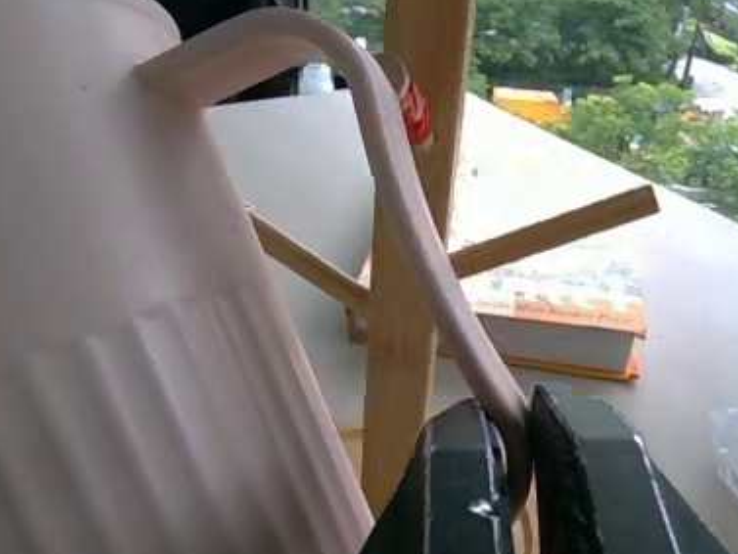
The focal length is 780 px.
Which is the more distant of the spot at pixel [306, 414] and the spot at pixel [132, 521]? the spot at pixel [306, 414]
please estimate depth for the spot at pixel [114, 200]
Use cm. roughly 9.9 cm
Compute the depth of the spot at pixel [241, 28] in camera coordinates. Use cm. roughly 10.7 cm
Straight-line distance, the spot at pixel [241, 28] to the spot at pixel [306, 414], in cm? roughly 5.3 cm
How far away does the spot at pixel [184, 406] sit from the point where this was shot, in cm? roughly 9.5 cm
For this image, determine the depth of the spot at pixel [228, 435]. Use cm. roughly 9.8 cm
